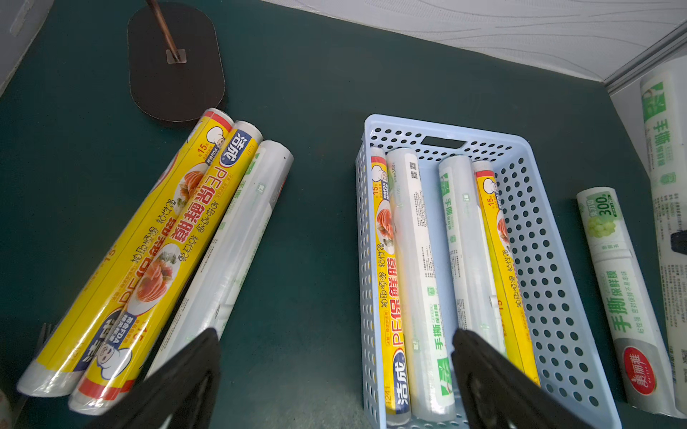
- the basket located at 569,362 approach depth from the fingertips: 11.3 cm
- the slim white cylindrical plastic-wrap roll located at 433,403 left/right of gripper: Right
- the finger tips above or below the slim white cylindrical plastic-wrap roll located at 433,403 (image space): Above
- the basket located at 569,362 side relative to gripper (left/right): Right
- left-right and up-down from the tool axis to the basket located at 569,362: 27.1 cm right, then 19.3 cm down
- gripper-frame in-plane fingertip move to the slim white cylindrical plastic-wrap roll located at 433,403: 9.5 cm right, then 18.9 cm down
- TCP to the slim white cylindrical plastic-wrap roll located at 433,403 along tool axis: 7.2 cm
